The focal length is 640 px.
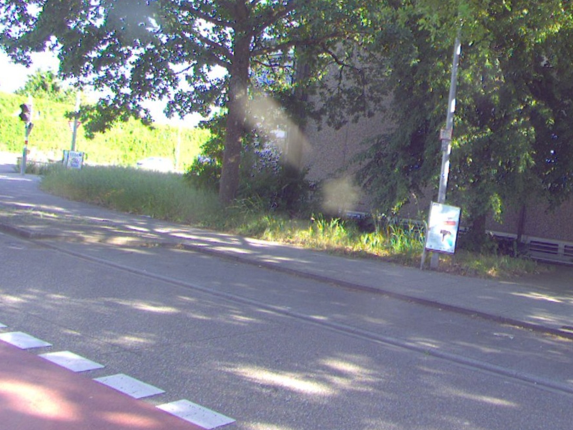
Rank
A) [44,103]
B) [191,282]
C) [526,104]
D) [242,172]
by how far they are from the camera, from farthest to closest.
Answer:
[44,103], [242,172], [526,104], [191,282]

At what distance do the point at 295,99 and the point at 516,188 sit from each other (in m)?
10.2

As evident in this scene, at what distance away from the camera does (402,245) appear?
12.7m

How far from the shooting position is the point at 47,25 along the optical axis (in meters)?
16.2

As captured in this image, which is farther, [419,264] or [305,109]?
[305,109]

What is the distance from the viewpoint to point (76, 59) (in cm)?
1914

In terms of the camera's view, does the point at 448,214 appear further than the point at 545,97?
No

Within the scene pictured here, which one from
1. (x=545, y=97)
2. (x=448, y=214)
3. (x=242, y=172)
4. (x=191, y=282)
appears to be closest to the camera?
(x=191, y=282)

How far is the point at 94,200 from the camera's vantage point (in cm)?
1915

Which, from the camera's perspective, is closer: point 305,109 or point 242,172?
point 242,172

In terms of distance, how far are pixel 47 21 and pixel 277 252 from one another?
8066 mm

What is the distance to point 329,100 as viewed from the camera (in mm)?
25195

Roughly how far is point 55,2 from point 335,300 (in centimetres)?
1139

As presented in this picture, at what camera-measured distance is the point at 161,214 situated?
658 inches

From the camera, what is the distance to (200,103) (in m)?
21.7

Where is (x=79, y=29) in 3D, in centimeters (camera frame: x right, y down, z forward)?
(-542, -481, 1873)

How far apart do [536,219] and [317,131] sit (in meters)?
9.69

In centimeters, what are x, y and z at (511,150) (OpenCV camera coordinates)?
(478, -134, 1309)

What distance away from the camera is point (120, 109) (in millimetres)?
20273

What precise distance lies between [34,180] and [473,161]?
64.6ft

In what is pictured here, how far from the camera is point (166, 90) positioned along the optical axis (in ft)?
67.8

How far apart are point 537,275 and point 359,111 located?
10609mm

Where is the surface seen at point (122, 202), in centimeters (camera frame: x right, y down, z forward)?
(-413, -31, 1788)
